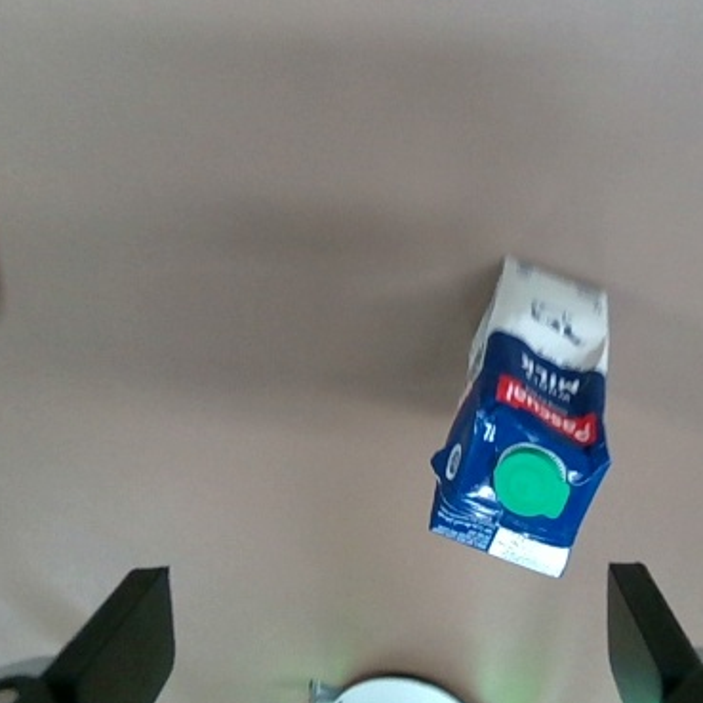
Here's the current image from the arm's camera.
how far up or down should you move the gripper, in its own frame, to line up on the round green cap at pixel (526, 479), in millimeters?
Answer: down: 40 millimeters
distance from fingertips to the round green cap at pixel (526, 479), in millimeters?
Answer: 186 millimeters
